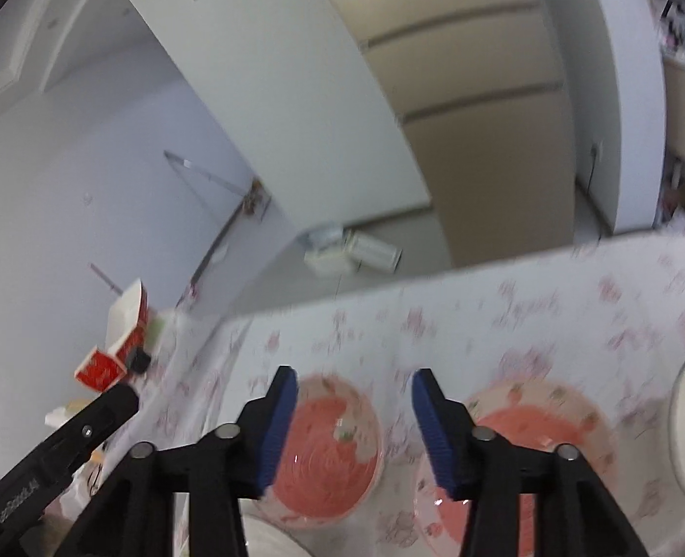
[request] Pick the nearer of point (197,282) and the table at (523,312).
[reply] table at (523,312)
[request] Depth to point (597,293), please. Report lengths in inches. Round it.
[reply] 8
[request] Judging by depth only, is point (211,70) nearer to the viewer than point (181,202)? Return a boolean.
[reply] True
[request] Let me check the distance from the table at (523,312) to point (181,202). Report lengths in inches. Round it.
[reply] 114
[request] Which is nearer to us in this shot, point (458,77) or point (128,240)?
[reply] point (458,77)
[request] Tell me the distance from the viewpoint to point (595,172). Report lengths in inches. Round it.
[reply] 36
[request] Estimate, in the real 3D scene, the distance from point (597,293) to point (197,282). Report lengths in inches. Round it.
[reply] 109
